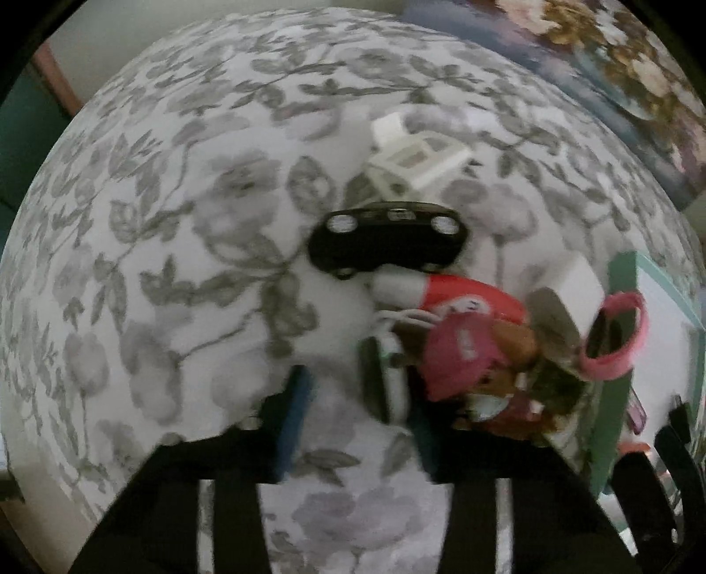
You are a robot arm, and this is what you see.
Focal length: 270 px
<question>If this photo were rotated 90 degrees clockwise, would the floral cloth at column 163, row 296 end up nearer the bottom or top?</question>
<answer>Top</answer>
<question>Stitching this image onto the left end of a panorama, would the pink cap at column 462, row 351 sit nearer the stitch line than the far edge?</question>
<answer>Yes</answer>
